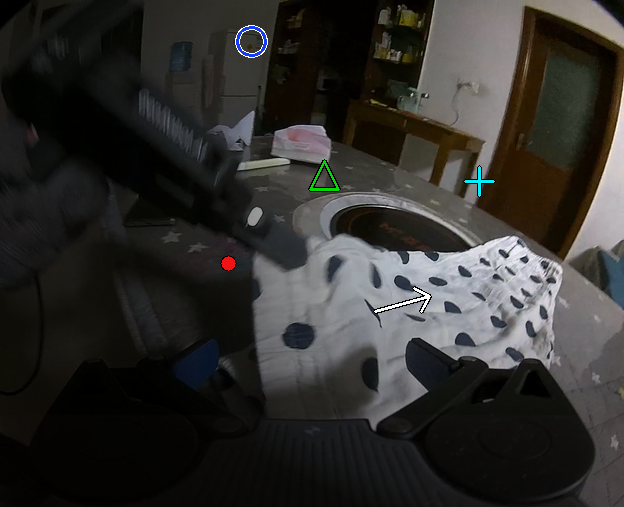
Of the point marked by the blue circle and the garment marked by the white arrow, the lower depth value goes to the garment marked by the white arrow.
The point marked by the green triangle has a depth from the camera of 56 cm.
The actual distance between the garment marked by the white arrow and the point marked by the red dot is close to 20 cm.
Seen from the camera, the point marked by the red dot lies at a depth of 29 cm.
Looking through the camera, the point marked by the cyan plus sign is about 195 cm away.
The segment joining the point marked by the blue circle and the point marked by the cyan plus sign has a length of 293 cm.
